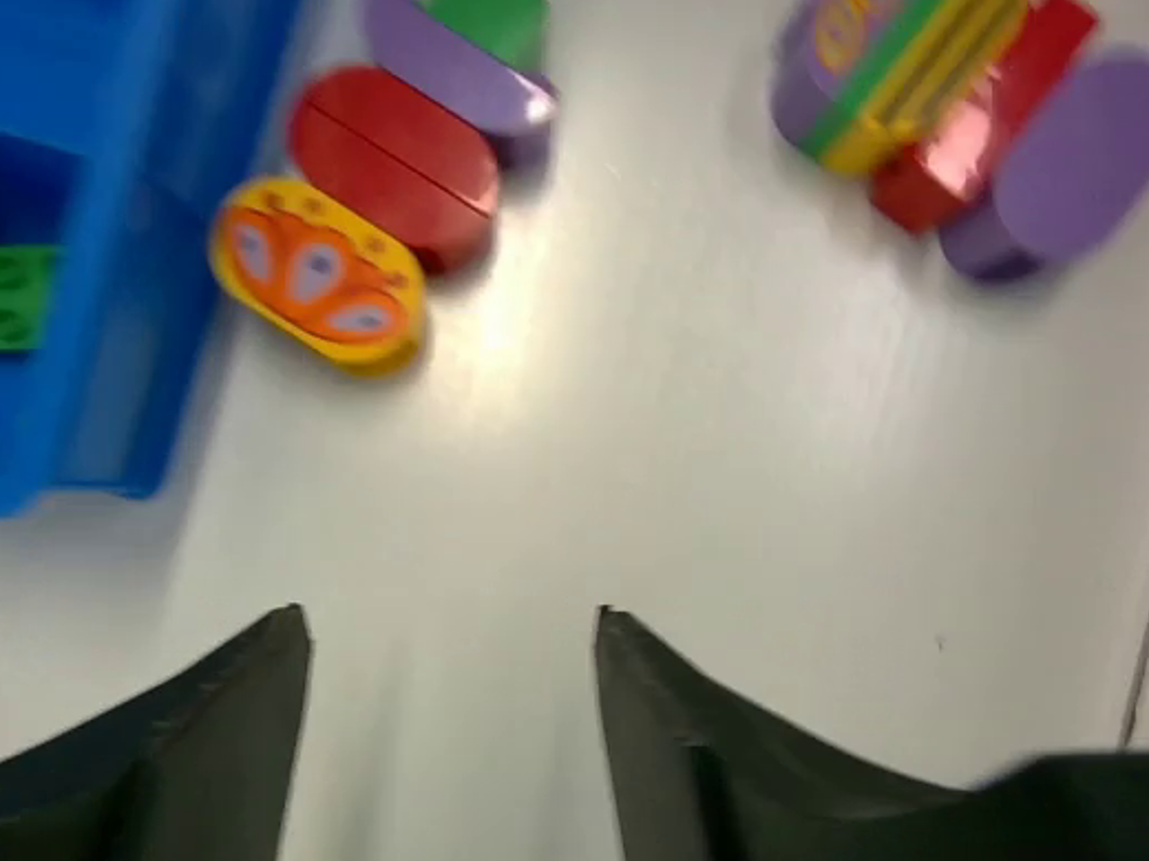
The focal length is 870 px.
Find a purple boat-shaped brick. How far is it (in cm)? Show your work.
Position in the image: (1105, 137)
Edges: (1023, 135), (1123, 218)
Size in pixels = √((1123 − 1023)² + (218 − 135)²) = 130 px
Physical size ≈ 3.6 cm
Depth = focal length × physical size ÷ size in pixels = 870 × 3.6 ÷ 130 = 24.1 cm
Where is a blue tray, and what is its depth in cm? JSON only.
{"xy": [104, 140], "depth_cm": 19.2}
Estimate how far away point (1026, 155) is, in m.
0.24
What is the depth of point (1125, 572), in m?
0.27
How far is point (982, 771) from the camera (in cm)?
27.1
